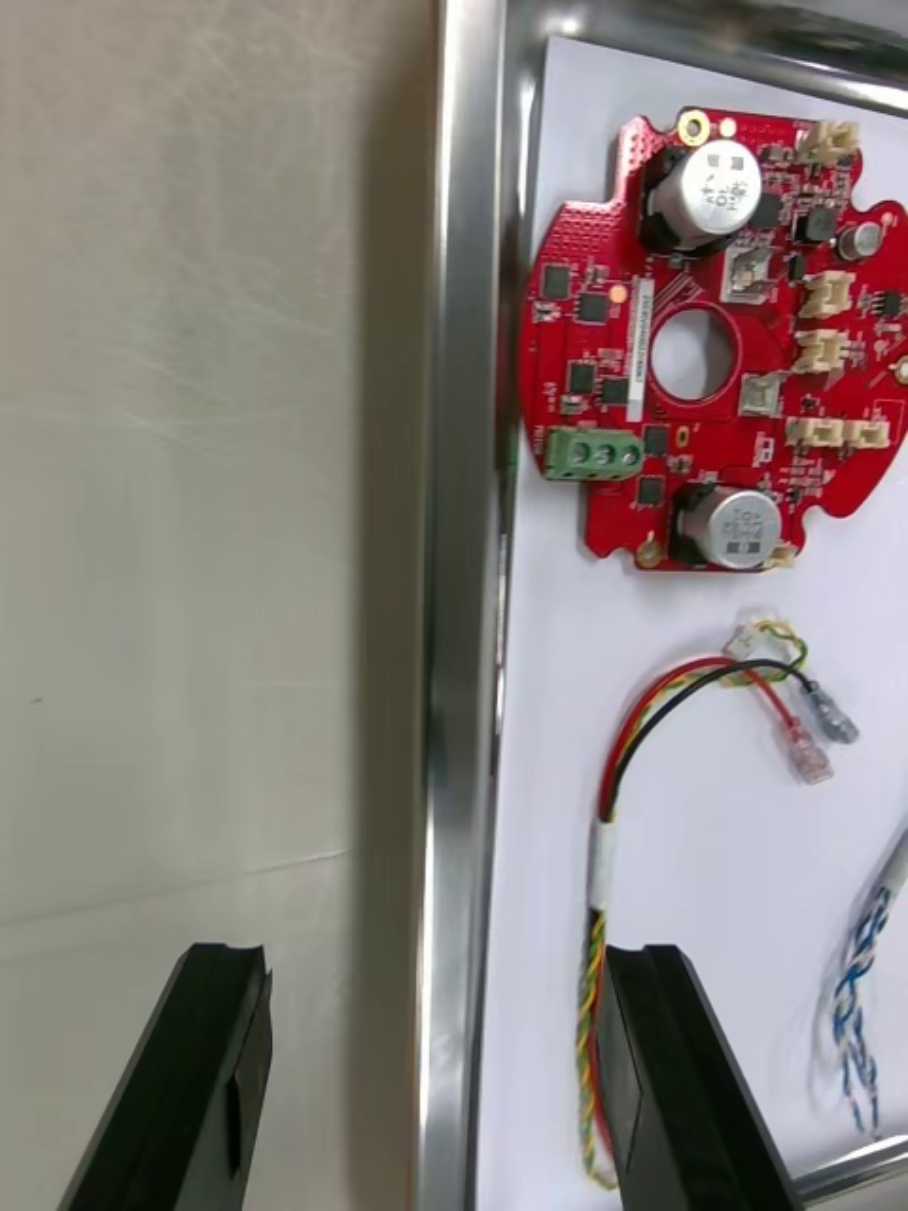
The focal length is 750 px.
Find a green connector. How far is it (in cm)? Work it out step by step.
Position in the image: (566, 451)
Edges: (593, 480), (595, 431)
Apparent size = sqrt((595 - 593)^2 + (480 - 431)^2) = 49 px
True size: about 1.0 cm
Depth = focal length * true size / apparent size = 750 * 1.0 / 49 = 15.3 cm
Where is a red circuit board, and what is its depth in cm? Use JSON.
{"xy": [606, 250], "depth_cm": 14.7}
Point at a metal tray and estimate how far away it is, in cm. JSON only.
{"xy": [490, 65], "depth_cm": 13.1}
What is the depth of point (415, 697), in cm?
16.1
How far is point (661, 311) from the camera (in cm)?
15.3
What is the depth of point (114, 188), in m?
0.123
